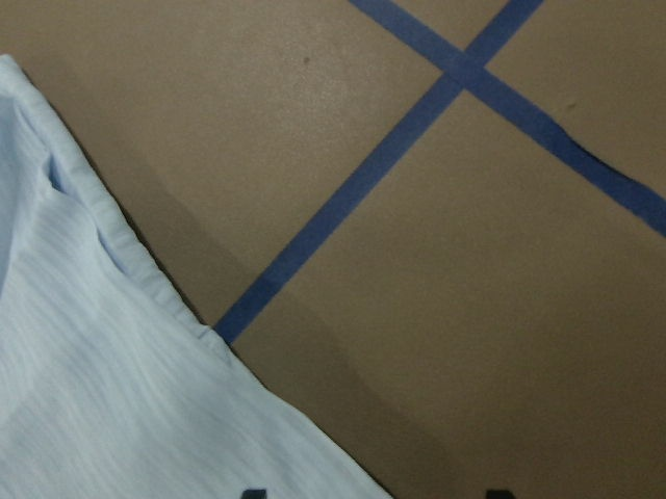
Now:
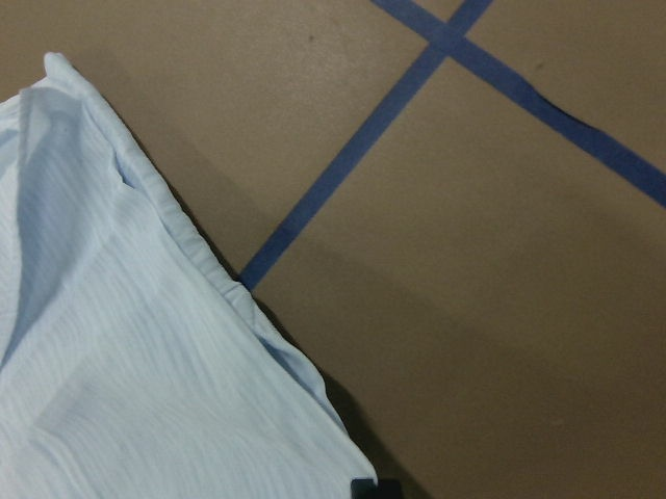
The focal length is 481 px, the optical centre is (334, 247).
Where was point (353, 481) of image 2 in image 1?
out of view
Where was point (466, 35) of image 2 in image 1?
[486, 67]
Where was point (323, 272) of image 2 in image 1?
[310, 334]
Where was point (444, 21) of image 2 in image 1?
[461, 49]
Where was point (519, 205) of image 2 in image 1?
[546, 266]
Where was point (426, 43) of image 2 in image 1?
[439, 73]
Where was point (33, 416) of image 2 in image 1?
out of view
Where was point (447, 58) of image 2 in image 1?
[464, 92]
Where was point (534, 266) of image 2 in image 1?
[563, 341]
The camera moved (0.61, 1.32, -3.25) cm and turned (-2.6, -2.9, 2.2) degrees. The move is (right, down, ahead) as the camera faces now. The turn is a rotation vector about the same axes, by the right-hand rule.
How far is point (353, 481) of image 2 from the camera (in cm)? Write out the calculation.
Match in image 1: out of view, so can't triangulate
Estimated depth ~ 15.4 cm
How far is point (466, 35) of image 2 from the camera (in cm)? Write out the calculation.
Match in image 1: (486, 67)
Lens distortion: small
Corrected for the turn = (486, 67) rotated by (2.6, 2.9, -2.2) degrees = (509, 32)
Parallax in x = 509 - 466 = 43 px
Pixels from centre = 509 - 334 = 175 px
Depth = (focal length * move right - pixels from centre * move ahead) / parallax = (481 * 0.61 - 175 * (-3.25)) / 43 = (293.41 - (-568.75)) / 43 = 862.16 / 43 = 20.1 cm
